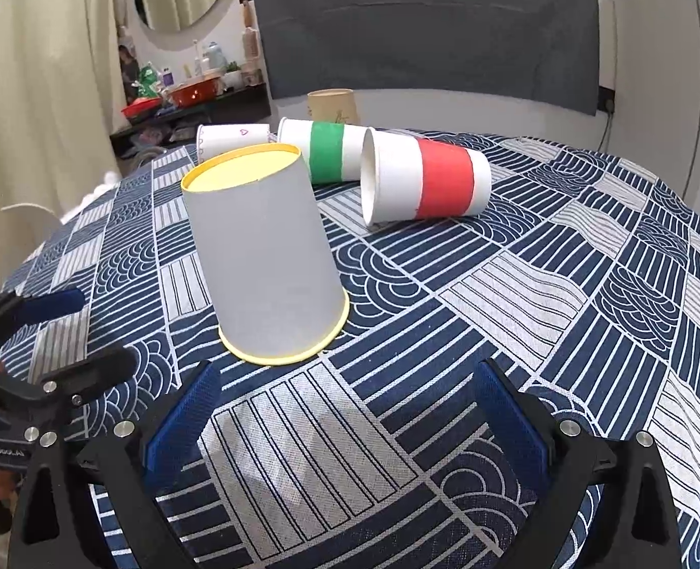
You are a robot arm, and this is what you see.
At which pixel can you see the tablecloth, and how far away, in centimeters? column 547, row 303, 16.0 cm
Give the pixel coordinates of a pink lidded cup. can't see any pink lidded cup
